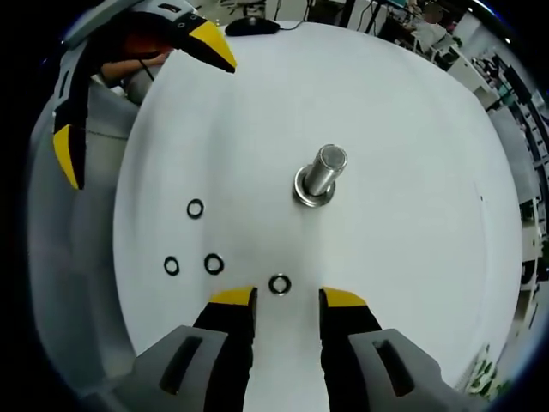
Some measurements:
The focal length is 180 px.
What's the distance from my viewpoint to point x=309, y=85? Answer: 19.7 centimeters
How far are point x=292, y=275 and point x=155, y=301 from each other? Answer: 14.2 centimeters
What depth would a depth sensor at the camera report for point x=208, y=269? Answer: 14.5 centimeters
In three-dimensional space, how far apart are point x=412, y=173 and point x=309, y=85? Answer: 17.2 centimeters
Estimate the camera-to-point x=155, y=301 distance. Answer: 13.5 centimeters
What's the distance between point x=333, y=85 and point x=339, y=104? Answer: 4.0 centimeters
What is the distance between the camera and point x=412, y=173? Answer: 17.8 centimeters
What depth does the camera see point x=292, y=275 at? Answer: 14.9 centimeters
